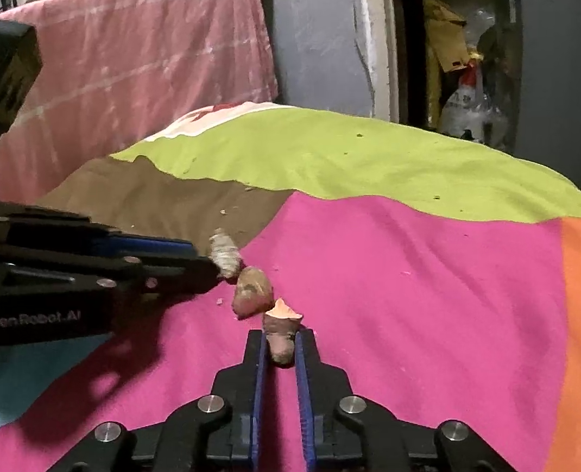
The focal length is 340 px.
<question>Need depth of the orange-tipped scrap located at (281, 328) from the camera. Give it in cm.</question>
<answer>It's 11.8 cm away.</answer>
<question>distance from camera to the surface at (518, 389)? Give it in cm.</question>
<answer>About 8.4 cm.</answer>
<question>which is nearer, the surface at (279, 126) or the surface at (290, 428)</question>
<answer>The surface at (290, 428) is in front.</answer>
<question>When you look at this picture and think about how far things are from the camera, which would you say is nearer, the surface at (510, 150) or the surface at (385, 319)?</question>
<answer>That's the surface at (385, 319).</answer>
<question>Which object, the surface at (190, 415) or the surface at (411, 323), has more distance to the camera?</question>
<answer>It's the surface at (411, 323).</answer>
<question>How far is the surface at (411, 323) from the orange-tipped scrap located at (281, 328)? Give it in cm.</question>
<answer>They're about 5.0 cm apart.</answer>
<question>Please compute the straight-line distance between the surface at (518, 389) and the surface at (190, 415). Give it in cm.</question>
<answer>About 10.3 cm.</answer>
